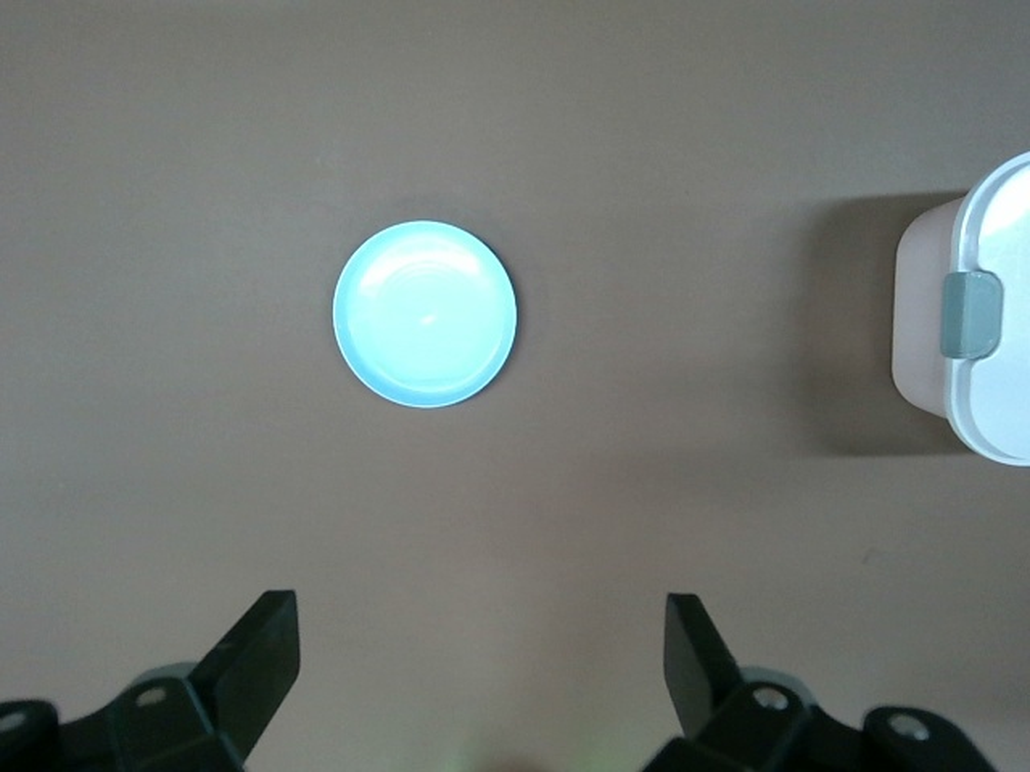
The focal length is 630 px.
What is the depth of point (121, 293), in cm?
65.3
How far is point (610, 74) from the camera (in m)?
0.593
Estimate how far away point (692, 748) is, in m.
0.086
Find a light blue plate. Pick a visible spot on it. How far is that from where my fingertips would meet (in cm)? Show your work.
Where the fingertips would meet: at (480, 628), depth ≈ 16.4 cm
Light blue plate: at (424, 304), depth ≈ 63.0 cm
Ahead = object depth - fingertip depth = 63.0 - 16.4 = 46.6 cm
Right of the fingertips ≈ -8.7 cm
Down from the fingertips ≈ -15.1 cm
Distance = √(ahead² + right² + down²) = √(46.6² + (-8.7)² + (-15.1)²) = 49.8 cm
